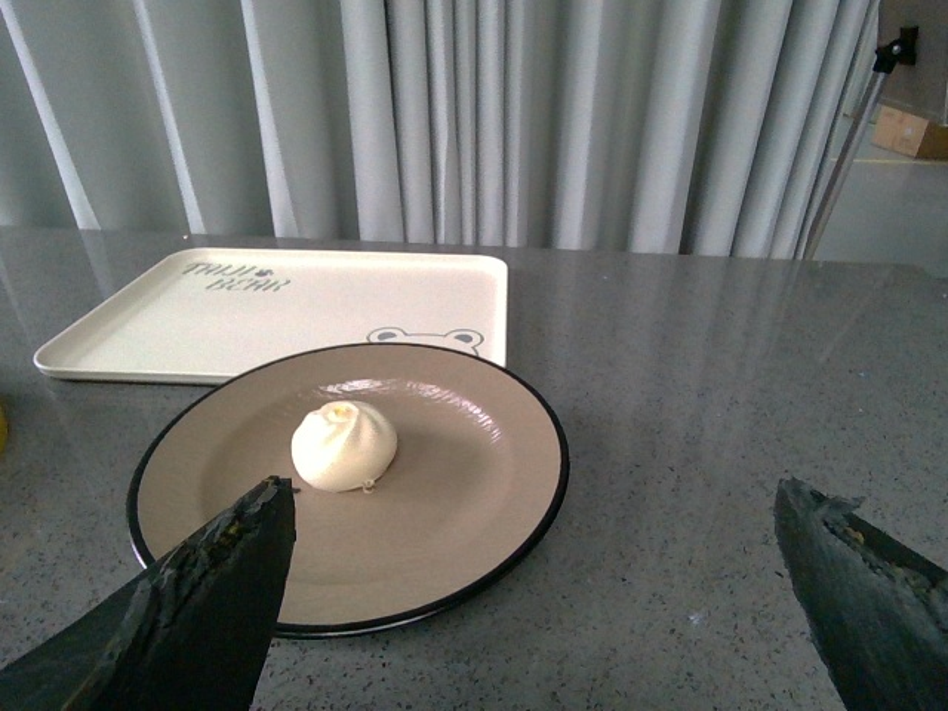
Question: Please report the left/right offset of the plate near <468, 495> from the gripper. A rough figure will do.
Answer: Should be 12mm left.

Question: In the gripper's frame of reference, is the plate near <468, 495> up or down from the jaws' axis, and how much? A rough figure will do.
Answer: A correction of 148mm down.

